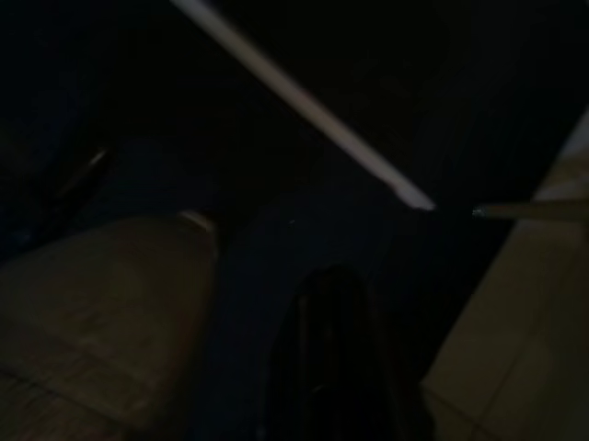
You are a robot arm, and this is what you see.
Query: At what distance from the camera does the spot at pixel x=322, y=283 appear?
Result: 0.085 m
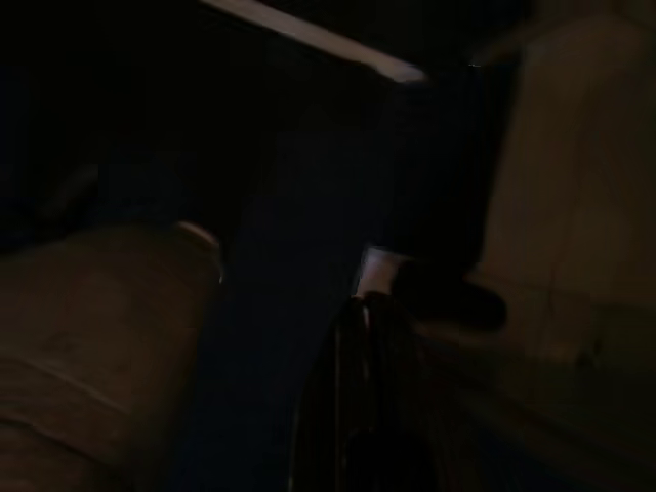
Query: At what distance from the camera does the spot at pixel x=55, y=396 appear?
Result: 0.089 m
